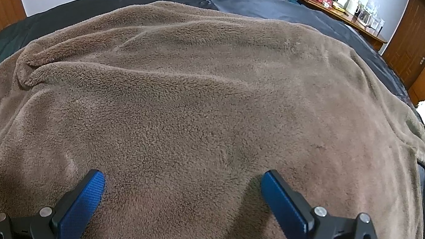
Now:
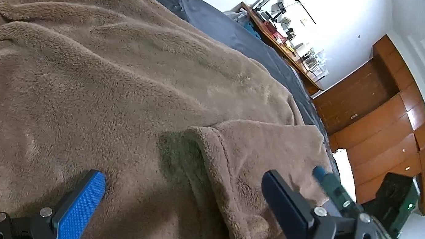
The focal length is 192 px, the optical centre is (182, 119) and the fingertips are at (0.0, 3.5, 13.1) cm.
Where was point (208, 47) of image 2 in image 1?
[240, 25]
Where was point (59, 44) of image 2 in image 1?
[82, 70]
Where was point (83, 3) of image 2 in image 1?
[101, 30]
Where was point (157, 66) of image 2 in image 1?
[191, 60]
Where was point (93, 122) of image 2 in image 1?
[127, 131]
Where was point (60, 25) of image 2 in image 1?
[86, 55]
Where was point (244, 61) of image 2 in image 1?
[286, 26]
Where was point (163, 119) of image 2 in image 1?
[205, 111]
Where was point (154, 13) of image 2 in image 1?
[172, 12]
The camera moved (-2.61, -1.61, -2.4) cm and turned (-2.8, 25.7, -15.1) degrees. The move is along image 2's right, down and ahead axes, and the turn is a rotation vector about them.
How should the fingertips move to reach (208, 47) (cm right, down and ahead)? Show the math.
In image 1: (240, 25)
Lens distortion: too large to triangulate
Depth by eye ~ 21.3 cm
Right of the camera ~ 3.0 cm
Down from the camera ~ -8.4 cm
Offset = (right, down, depth) - fingertips = (3.0, -8.4, 21.3) - (0.0, 3.5, 13.1) = (3.0, -11.9, 8.2) cm
If I closed now, would that point be between the fingertips? no
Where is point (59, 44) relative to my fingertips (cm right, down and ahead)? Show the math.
In image 1: (82, 70)
Lens distortion: too large to triangulate
Depth by eye ~ 11.5 cm
Right of the camera ~ -9.3 cm
Down from the camera ~ -5.7 cm
Offset = (right, down, depth) - fingertips = (-9.3, -5.7, 11.5) - (0.0, 3.5, 13.1) = (-9.3, -9.2, -1.6) cm
If I closed now, would that point be between the fingertips? no
